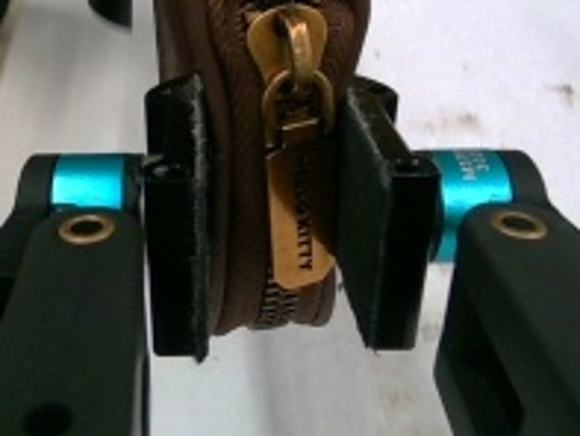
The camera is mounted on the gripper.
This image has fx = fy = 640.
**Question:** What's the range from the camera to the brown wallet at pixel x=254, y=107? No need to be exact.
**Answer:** 99mm

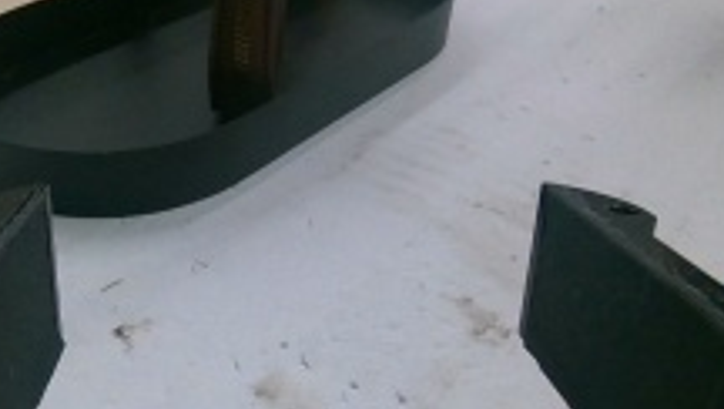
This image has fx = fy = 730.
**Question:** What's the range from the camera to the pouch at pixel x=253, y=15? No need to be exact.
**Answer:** 279mm

